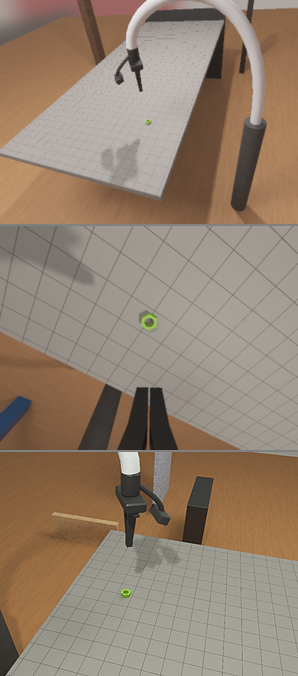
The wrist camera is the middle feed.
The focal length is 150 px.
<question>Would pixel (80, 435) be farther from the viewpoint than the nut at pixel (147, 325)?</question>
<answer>Yes</answer>
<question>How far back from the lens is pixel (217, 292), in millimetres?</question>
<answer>244 mm, roughly.</answer>
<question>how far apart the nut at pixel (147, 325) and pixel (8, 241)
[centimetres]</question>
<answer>I get 24.7 cm.</answer>
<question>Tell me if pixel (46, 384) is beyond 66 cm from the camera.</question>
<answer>Yes</answer>
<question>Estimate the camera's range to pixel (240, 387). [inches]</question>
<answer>I'd say 12.9 in.</answer>
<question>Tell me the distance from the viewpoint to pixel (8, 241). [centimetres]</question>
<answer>22.3 cm, roughly.</answer>
